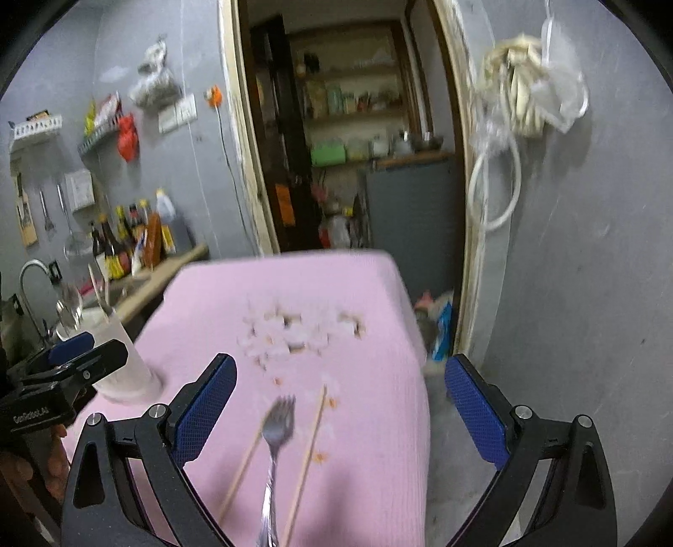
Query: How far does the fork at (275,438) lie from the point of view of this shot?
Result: 205 millimetres
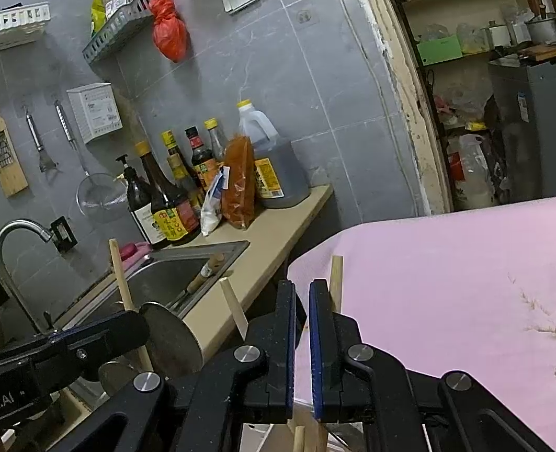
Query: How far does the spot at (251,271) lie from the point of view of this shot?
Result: 513 millimetres
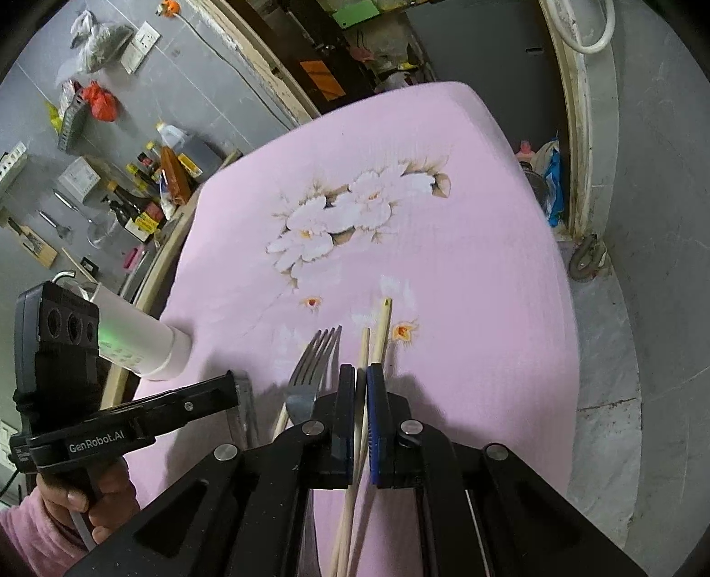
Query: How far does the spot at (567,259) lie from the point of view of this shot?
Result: 800 millimetres
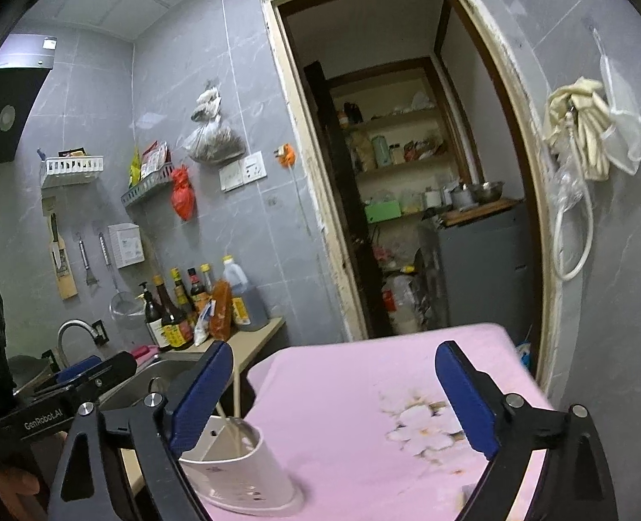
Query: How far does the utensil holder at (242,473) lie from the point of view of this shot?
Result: 191 millimetres
